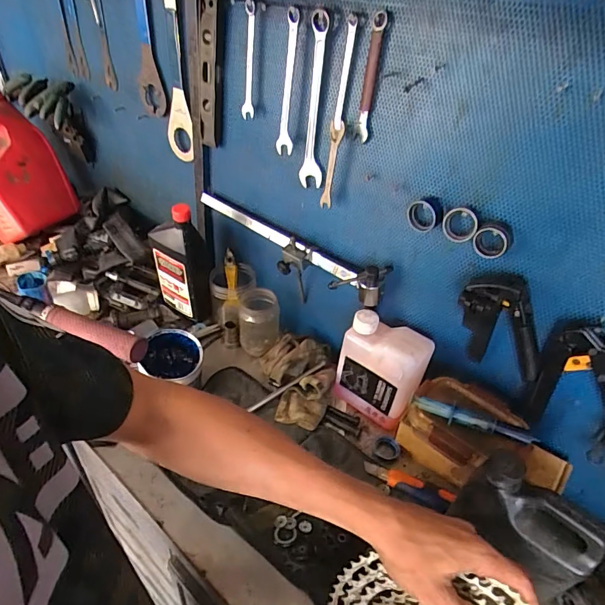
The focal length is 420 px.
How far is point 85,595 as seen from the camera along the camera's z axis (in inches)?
10.05

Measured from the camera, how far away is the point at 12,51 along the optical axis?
104.5 centimetres

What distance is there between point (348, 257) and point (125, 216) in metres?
0.60

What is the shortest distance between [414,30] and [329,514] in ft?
1.71

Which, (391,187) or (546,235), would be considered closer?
(546,235)

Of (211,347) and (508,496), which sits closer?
(508,496)

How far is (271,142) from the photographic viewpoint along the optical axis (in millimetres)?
649

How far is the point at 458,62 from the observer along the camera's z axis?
474 mm

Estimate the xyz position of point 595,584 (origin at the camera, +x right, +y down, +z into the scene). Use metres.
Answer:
(0.372, 0.360, 0.535)

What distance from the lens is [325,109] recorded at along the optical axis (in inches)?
23.92

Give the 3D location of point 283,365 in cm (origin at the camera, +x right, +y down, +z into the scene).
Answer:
(-3.3, 10.8, 70.7)

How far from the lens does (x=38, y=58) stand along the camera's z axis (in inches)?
38.43

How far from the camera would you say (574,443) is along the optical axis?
567 millimetres

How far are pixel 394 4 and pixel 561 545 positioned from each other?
59.4 centimetres

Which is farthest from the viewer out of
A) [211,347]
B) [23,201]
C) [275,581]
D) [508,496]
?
[23,201]

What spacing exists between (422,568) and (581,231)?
37.1 centimetres

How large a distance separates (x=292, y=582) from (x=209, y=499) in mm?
148

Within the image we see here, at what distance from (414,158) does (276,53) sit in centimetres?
25.5

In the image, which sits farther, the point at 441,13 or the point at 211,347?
the point at 211,347

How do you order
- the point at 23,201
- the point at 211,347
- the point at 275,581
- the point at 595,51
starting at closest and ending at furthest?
the point at 595,51 → the point at 275,581 → the point at 211,347 → the point at 23,201

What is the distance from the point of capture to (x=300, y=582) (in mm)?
500

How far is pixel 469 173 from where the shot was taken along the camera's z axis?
51.4 cm

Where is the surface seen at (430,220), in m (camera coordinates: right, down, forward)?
(0.159, -0.101, 0.541)
